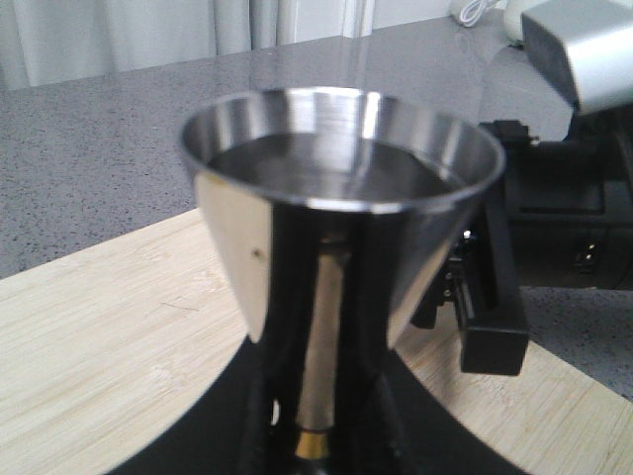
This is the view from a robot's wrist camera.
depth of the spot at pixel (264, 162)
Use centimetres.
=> 9.3 centimetres
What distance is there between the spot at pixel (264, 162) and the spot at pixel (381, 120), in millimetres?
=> 26 millimetres
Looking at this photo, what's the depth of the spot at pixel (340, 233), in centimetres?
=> 5.8 centimetres
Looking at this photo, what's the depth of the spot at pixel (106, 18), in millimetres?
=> 574 millimetres
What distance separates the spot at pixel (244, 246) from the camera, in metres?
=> 0.065 metres
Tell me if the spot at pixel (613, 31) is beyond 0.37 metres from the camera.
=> No
